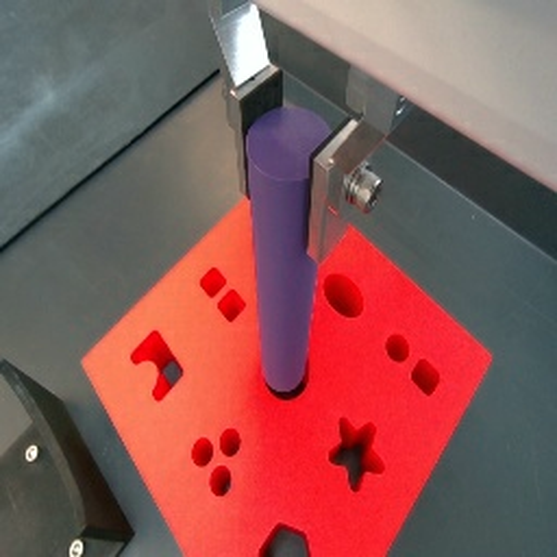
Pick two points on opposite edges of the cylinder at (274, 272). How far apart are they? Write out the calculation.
True span ≈ 14.0 cm
Edges: (264, 376), (291, 107)
Span in pixels = √((291 - 264)² + (376 - 107)²) = 270 px
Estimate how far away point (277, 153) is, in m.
0.121
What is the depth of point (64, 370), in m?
0.321
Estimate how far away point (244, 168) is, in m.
0.138
